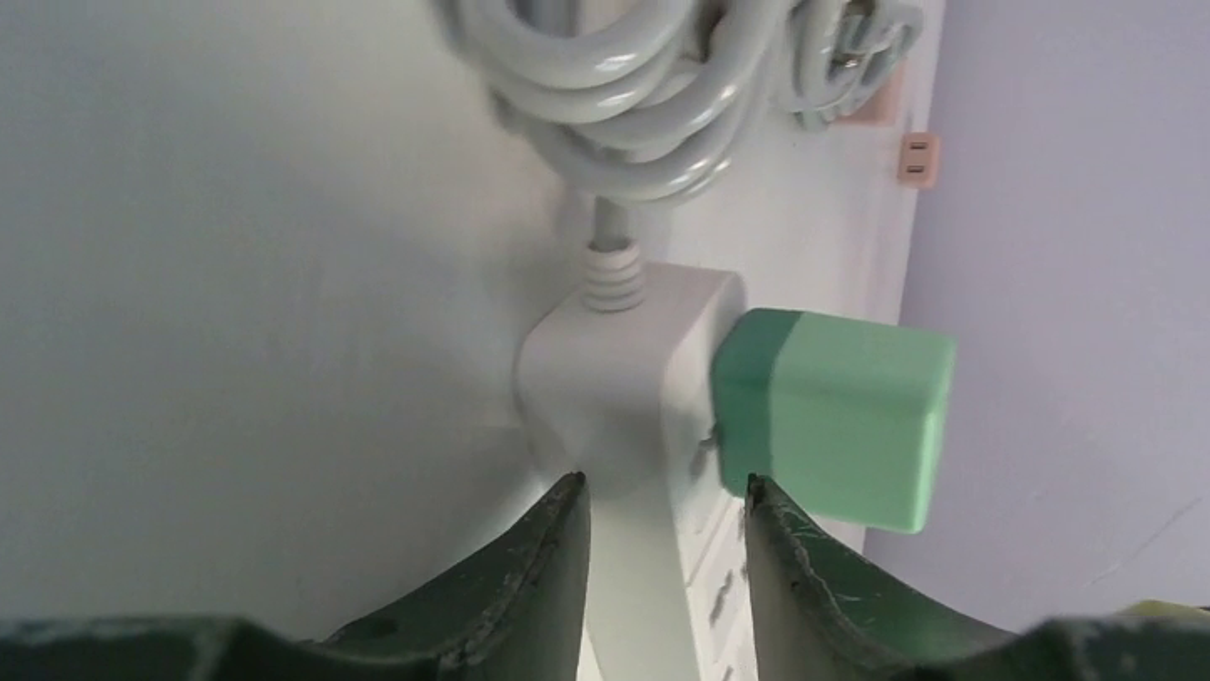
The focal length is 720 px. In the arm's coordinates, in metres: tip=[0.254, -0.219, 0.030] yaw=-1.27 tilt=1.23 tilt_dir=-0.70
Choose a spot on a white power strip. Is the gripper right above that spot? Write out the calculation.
White power strip: at (615, 368)
Going straight down, the gripper lands at: (667, 489)
Gap right in the picture ≈ -0.012 m
Gap up in the picture ≈ 0.029 m
Picture right, in the arm's axes = (cos(yaw), sin(yaw)) = (cos(-1.27), sin(-1.27)) = (0.296, -0.955)
Picture up, in the arm's axes = (-sin(yaw), cos(yaw)) = (0.955, 0.296)
Move = gap right × picture right + gap up × picture up = -0.012 × (0.296, -0.955) + 0.029 × (0.955, 0.296) = (0.024, 0.020) m
Goal = tip + move = (0.254, -0.219) + (0.024, 0.020) = (0.278, -0.199) m
Distance to move = √(0.024² + 0.020²) = 0.031 m
Lined up (within 0.02 m)? 0.031 ≥ 0.02, so no
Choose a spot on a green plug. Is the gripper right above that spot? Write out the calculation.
Green plug: at (830, 384)
Going straight down, the gripper lands at: (667, 489)
Gap right in the picture ≈ 0.008 m
Gap up in the picture ≈ 0.024 m
Picture right, in the arm's axes = (cos(yaw), sin(yaw)) = (cos(-1.27), sin(-1.27)) = (0.296, -0.955)
Picture up, in the arm's axes = (-sin(yaw), cos(yaw)) = (0.955, 0.296)
Move = gap right × picture right + gap up × picture up = 0.008 × (0.296, -0.955) + 0.024 × (0.955, 0.296) = (0.025, -0.001) m
Goal = tip + move = (0.254, -0.219) + (0.025, -0.001) = (0.279, -0.220) m
Distance to move = √(0.025² + (-0.001)²) = 0.025 m
Lined up (within 0.02 m)? 0.025 ≥ 0.02, so no
